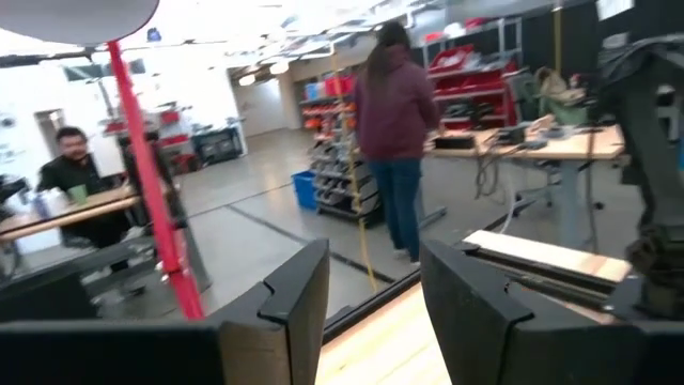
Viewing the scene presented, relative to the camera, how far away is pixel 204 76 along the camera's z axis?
5.04m

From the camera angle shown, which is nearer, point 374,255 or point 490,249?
point 490,249

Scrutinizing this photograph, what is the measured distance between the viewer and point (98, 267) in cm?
240.4

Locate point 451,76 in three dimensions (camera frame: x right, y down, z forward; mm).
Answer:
(1502, -1676, 4855)

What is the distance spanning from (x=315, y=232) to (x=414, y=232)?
1.23 meters

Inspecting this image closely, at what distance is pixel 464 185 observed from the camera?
3.95m

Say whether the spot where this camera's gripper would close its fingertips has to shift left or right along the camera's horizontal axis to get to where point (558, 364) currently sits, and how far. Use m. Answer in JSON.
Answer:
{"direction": "right", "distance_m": 0.019}

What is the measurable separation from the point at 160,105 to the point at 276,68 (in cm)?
175.4

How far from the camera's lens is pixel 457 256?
8.9 cm

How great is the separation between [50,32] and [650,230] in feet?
2.20

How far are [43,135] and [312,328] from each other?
15.940ft

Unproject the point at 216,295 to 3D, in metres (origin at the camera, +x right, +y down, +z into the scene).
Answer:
(-0.948, 0.739, 2.545)

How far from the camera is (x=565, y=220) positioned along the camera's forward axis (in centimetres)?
227.1

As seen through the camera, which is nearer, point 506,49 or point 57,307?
point 57,307

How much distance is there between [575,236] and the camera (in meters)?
2.27

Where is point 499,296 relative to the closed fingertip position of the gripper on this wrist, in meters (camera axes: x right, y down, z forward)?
(0.020, 0.001, -0.043)

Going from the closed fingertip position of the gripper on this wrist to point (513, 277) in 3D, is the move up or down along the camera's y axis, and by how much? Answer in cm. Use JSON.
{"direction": "down", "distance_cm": 13.8}

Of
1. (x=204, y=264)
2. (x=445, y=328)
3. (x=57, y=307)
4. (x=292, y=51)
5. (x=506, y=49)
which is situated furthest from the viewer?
(x=292, y=51)

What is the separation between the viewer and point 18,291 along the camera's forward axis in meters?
2.07

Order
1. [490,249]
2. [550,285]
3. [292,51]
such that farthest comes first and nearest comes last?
1. [292,51]
2. [490,249]
3. [550,285]

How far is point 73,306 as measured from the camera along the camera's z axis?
7.073 ft

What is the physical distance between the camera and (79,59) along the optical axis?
367.9 centimetres

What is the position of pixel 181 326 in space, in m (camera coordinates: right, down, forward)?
(-0.017, 0.014, 0.035)

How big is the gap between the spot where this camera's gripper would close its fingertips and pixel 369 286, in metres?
2.30

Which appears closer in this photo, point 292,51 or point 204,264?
point 204,264

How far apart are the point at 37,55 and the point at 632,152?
4843mm

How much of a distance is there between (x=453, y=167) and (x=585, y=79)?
5.757ft
